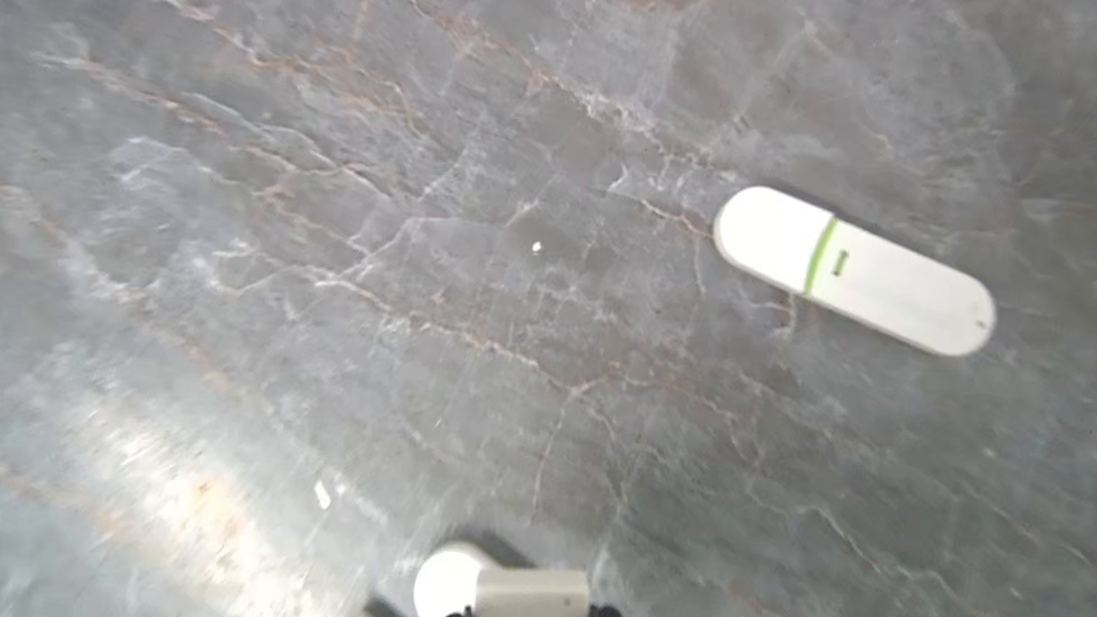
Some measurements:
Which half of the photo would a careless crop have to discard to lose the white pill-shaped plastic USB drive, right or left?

Right.

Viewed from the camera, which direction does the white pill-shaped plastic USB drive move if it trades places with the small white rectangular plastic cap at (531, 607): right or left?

Left.

